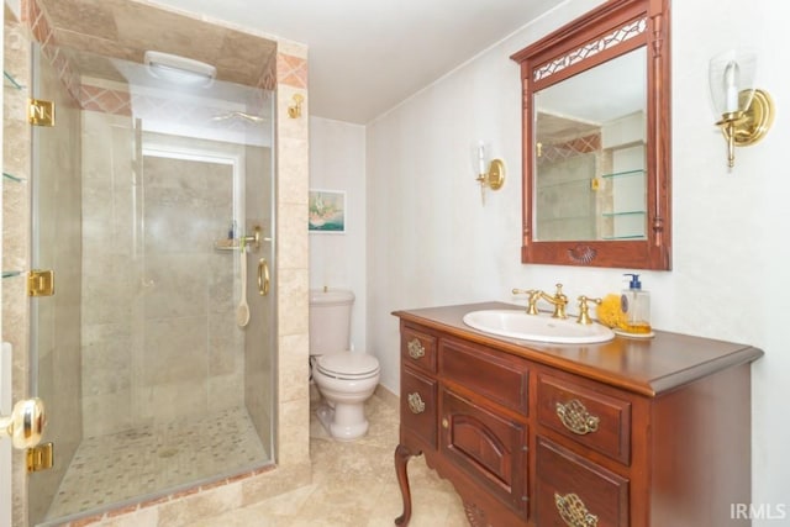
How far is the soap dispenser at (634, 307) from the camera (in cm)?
127.4
